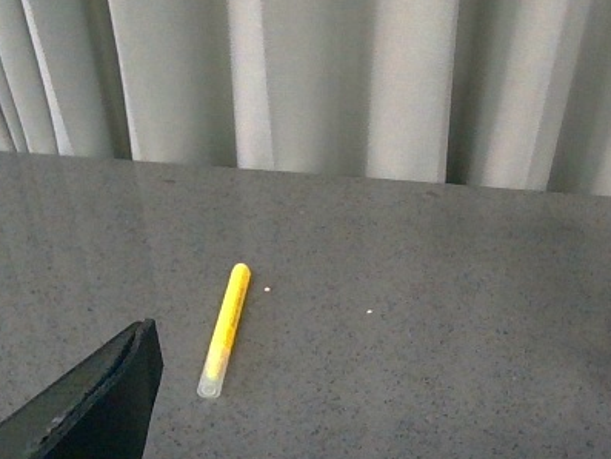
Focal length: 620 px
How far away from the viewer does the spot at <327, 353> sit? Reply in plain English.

Approximately 45cm.

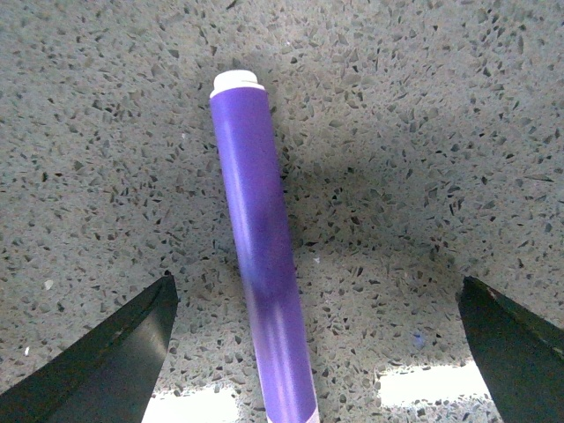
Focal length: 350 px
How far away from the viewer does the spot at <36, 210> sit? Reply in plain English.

Approximately 11cm.

